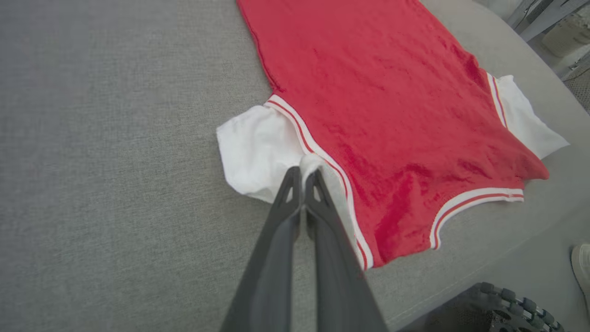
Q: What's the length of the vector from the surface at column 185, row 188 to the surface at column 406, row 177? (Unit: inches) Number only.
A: 7.4
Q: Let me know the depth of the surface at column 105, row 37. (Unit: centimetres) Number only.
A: 20.0
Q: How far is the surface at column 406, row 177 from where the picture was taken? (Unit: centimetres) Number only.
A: 20.7
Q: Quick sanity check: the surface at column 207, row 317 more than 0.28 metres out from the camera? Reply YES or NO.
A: NO
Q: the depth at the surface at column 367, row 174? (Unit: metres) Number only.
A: 0.199
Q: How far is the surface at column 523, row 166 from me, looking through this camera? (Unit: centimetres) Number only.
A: 25.4
